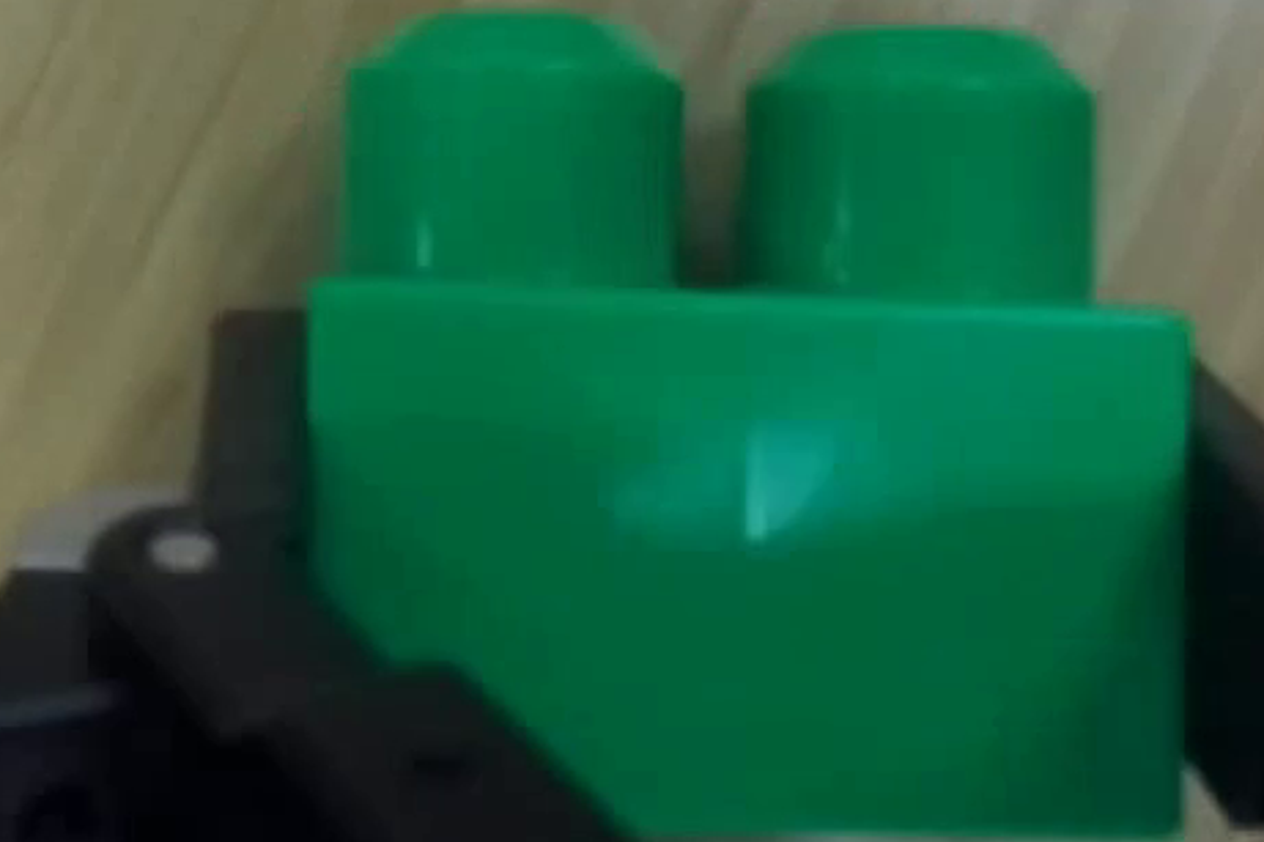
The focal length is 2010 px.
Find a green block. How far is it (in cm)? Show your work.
Location: (771, 516)
Endpoints: (311, 419), (1186, 437)
Apparent size = √((1186 - 311)² + (437 - 419)²) = 875 px
True size ≈ 6.2 cm
Distance = focal length · true size / apparent size = 2010 · 6.2 / 875 = 14.2 cm
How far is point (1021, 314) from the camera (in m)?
0.142
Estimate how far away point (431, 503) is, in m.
0.141
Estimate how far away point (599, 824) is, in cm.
9.1
